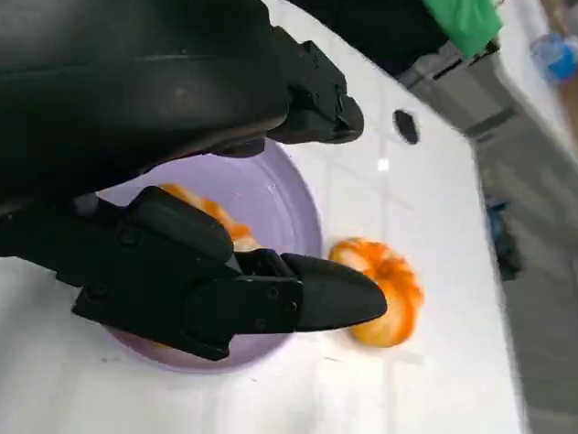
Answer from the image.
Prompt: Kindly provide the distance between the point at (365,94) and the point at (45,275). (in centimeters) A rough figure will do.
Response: 42 cm

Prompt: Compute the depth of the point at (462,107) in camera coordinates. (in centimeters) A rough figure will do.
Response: 230 cm

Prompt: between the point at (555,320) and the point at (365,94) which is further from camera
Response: the point at (555,320)

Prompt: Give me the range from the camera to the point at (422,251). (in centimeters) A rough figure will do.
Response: 44 cm

